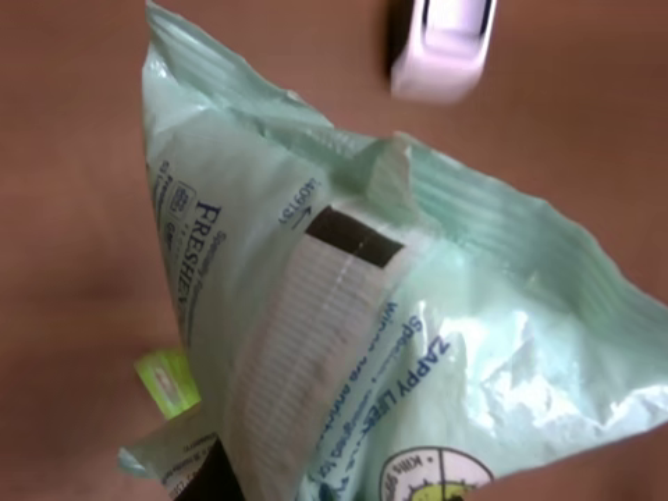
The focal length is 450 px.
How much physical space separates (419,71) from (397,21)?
2.77 inches

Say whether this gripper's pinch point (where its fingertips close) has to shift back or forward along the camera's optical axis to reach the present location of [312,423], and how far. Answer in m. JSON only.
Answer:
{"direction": "back", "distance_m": 0.030}

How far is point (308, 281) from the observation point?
0.070 metres

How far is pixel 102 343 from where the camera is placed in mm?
398

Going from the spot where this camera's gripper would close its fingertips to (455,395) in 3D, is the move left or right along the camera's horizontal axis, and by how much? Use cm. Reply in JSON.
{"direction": "right", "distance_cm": 2.4}

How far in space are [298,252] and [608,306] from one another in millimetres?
57

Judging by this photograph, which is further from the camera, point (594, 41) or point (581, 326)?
point (594, 41)

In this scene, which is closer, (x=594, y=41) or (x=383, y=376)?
(x=383, y=376)

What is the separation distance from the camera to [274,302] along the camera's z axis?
7.0 centimetres

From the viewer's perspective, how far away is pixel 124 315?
40.5cm

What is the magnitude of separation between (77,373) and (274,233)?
400 millimetres

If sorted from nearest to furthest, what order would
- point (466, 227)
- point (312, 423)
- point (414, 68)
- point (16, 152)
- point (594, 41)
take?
point (312, 423) → point (466, 227) → point (16, 152) → point (414, 68) → point (594, 41)

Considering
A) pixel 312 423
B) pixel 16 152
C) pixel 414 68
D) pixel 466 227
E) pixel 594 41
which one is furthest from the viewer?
pixel 594 41

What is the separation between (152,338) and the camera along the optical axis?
0.411 metres

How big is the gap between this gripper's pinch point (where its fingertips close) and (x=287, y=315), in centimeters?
3.5

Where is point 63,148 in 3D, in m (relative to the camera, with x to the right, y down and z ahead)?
(-0.246, -0.093, 0.397)

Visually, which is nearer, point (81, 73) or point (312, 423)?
point (312, 423)

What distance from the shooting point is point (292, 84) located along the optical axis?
467 mm

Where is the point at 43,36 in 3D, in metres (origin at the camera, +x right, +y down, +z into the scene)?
(-0.265, -0.195, 0.397)

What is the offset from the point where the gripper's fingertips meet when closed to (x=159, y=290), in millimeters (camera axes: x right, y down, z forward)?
(-158, 3, 320)

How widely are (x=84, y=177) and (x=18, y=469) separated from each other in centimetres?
26.1

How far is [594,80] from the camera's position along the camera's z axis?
1.940 ft

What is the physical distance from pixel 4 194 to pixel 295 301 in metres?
0.424

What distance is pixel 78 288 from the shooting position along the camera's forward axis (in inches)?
15.51

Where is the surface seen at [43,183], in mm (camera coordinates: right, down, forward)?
(-260, -60, 390)

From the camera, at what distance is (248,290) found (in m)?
0.073
